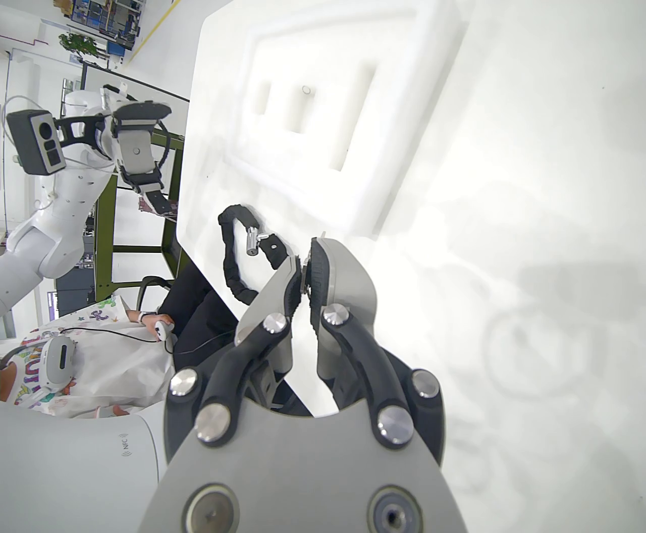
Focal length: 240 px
greater camera distance (the spot at x=142, y=190, the spot at x=431, y=384): the spot at x=142, y=190
the spot at x=60, y=58 depth value: 4066 mm
the spot at x=183, y=46/the spot at x=457, y=256 farther from lens: the spot at x=183, y=46
camera depth of the spot at x=143, y=51: 4134 mm
the spot at x=143, y=51–the spot at x=457, y=256 distance: 6364 mm
the spot at x=144, y=431 distance from lens: 368 mm
